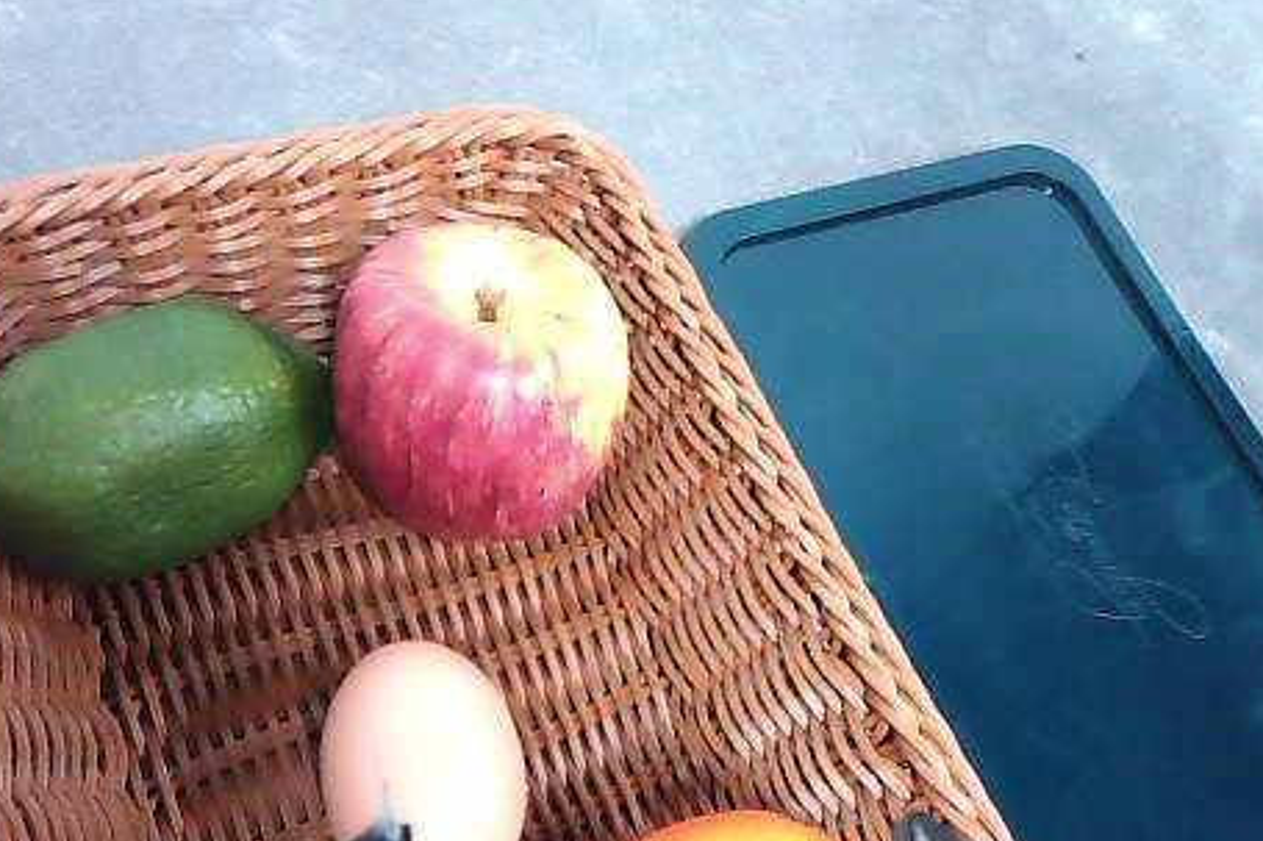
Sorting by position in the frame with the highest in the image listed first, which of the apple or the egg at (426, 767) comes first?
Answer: the apple
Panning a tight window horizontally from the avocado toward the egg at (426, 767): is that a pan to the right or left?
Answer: right
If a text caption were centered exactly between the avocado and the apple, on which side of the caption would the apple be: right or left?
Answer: right
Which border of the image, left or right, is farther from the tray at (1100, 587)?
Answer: left
